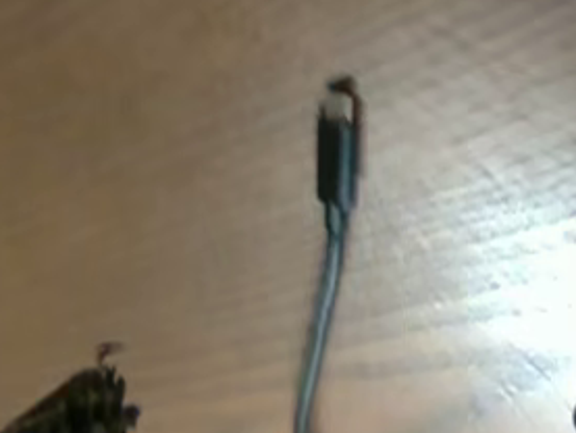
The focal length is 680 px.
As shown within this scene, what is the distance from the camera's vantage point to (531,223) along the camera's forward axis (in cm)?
17.2

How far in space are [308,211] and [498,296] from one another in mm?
57

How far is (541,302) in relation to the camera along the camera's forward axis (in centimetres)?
18.2

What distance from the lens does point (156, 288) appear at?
220mm

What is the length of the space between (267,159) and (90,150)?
55 mm

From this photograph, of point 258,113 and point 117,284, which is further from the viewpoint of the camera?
point 117,284

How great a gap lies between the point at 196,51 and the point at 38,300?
0.372 ft

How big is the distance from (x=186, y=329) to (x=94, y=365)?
0.044 m

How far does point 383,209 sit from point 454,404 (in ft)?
0.228

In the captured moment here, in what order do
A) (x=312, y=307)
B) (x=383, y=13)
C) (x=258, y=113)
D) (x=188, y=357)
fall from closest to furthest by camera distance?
(x=383, y=13)
(x=258, y=113)
(x=312, y=307)
(x=188, y=357)

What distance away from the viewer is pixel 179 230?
20.6 cm

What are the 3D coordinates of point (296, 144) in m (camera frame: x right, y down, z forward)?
(0.003, -0.019, 0.180)

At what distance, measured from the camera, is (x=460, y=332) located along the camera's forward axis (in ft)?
0.637

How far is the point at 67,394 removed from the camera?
0.304 feet

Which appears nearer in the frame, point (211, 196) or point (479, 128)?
point (479, 128)

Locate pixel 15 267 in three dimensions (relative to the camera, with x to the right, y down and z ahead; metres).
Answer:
(-0.091, 0.017, 0.234)

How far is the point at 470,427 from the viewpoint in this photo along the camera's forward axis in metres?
0.210

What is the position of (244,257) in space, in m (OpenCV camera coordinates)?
(-0.013, 0.012, 0.203)

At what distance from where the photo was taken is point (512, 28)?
150 millimetres

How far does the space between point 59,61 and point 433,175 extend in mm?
108

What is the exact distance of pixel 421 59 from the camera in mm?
159

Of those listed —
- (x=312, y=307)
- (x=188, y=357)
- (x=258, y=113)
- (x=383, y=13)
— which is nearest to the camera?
(x=383, y=13)

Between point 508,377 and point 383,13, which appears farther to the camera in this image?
point 508,377
